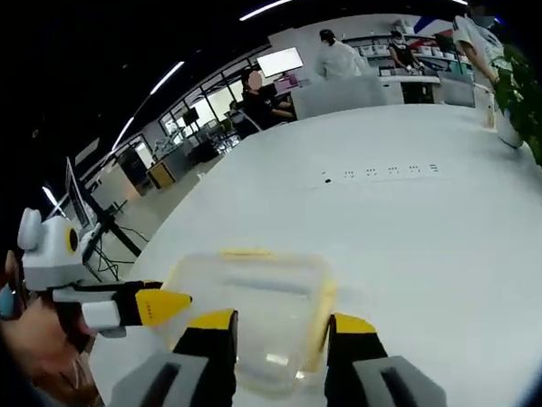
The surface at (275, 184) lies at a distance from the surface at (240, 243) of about 16.6 centimeters.
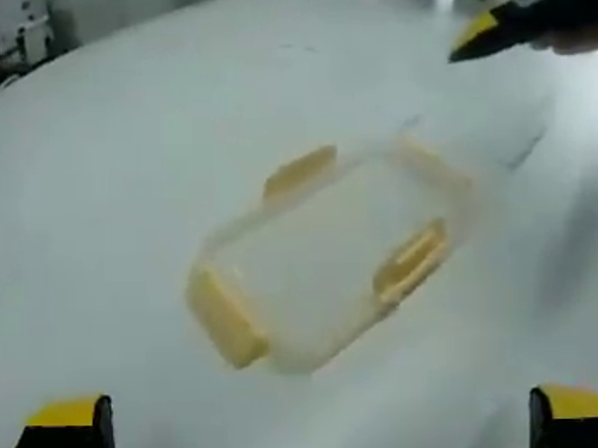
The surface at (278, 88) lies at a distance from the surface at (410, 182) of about 20.6 centimeters.
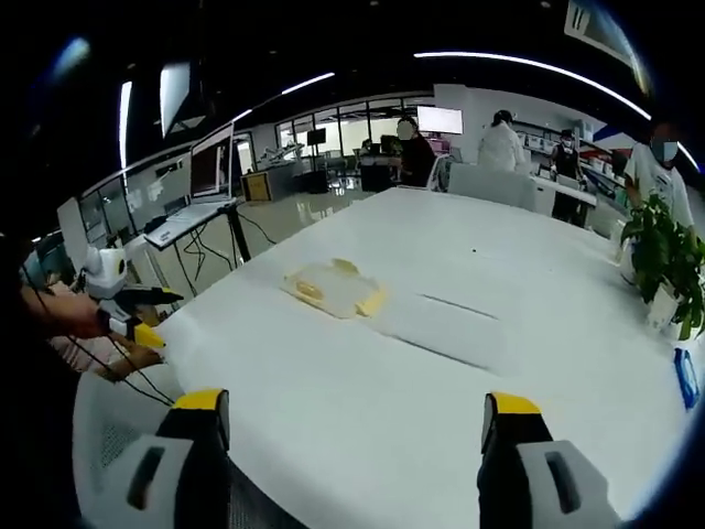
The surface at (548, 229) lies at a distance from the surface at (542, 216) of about 20.2 centimeters.
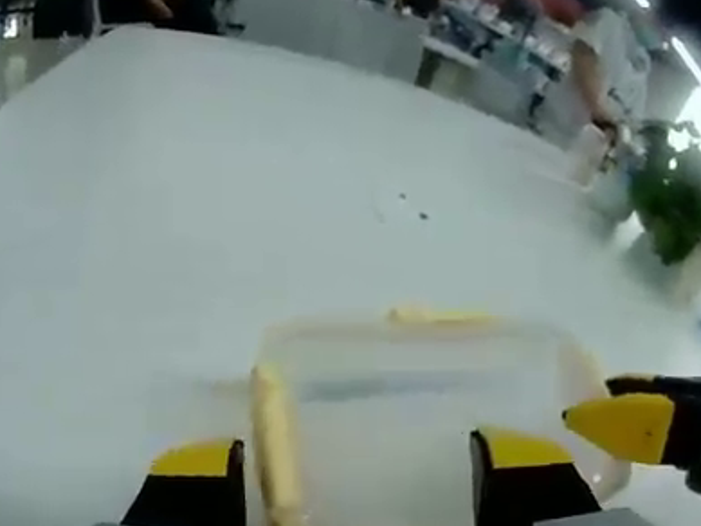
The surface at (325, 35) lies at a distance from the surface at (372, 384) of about 82.5 centimeters.
